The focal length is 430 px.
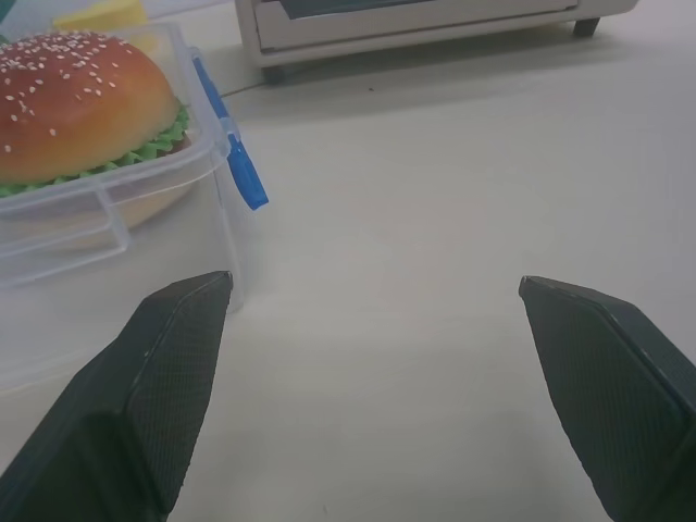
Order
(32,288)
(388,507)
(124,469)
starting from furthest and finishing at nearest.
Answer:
(32,288) → (388,507) → (124,469)

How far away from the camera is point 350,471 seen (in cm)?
11.2

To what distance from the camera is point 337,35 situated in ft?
0.948

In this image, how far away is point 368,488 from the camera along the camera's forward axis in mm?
108

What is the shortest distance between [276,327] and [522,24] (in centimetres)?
29.0

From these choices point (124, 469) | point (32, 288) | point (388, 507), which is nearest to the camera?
point (124, 469)

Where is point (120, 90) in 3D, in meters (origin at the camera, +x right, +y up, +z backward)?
(-0.089, 0.067, -0.165)

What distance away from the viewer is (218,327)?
0.295 feet

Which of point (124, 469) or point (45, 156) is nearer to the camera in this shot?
point (124, 469)

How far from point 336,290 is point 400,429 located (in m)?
0.060

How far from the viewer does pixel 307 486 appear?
4.28 inches

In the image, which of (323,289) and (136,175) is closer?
(136,175)

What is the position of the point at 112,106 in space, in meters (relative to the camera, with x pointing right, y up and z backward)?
(-0.090, 0.060, -0.163)

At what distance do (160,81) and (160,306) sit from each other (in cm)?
14.9

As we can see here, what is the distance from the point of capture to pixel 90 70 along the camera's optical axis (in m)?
0.163

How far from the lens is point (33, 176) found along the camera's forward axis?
0.515 feet

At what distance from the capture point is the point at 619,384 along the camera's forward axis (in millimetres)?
67

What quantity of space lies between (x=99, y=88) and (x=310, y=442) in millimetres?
150

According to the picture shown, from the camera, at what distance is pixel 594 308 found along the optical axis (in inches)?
2.89

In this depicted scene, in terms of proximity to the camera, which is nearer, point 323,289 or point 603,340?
point 603,340

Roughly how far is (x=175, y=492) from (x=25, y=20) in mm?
463

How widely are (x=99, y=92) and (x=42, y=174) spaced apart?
37 millimetres

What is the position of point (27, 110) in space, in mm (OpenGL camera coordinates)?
(-116, 55, -153)
